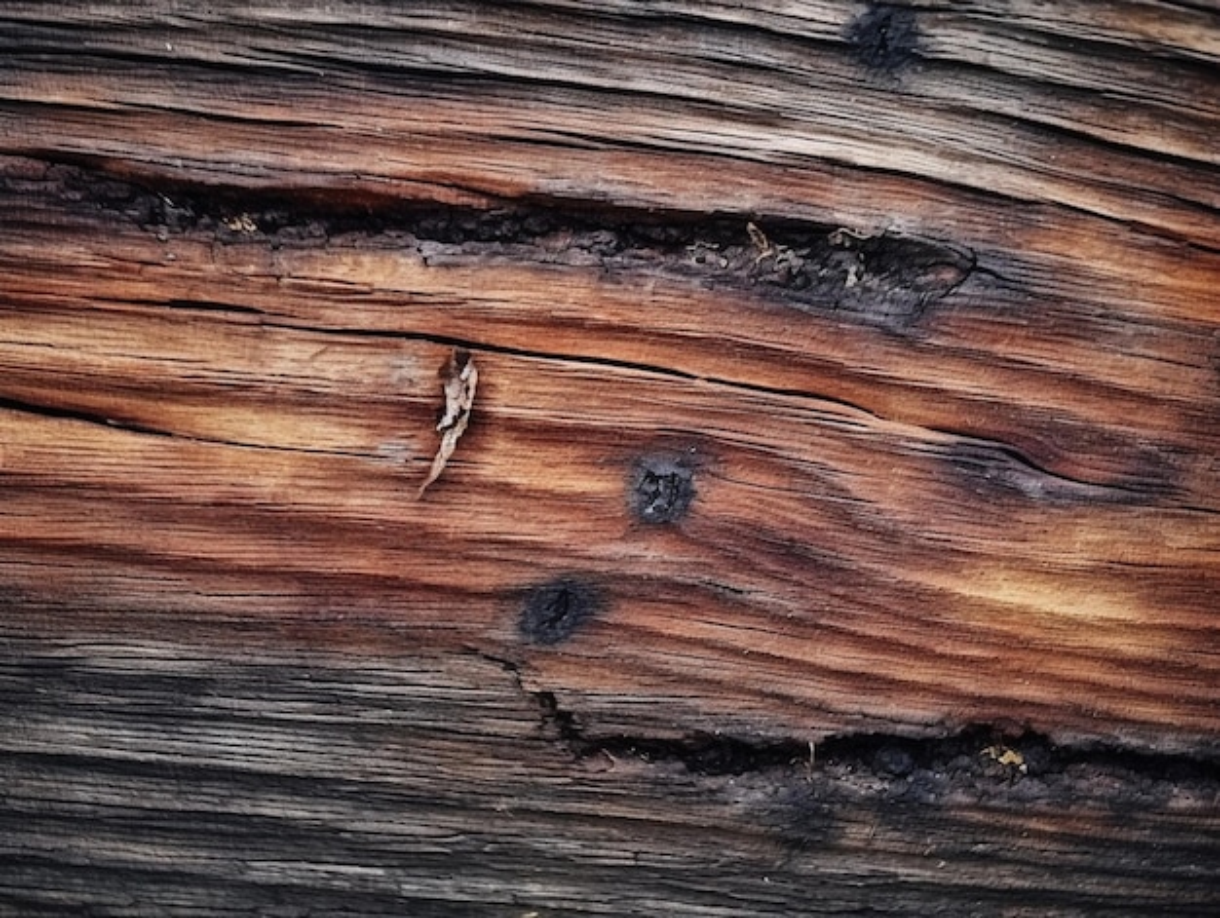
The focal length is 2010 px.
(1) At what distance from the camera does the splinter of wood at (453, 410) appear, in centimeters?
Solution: approx. 40.7 cm
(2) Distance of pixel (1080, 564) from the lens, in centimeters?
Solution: approx. 42.6 cm
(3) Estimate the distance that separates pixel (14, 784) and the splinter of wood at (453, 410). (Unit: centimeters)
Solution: approx. 13.2 cm
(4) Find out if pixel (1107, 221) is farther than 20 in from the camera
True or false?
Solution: false
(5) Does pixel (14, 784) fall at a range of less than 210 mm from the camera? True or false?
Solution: false
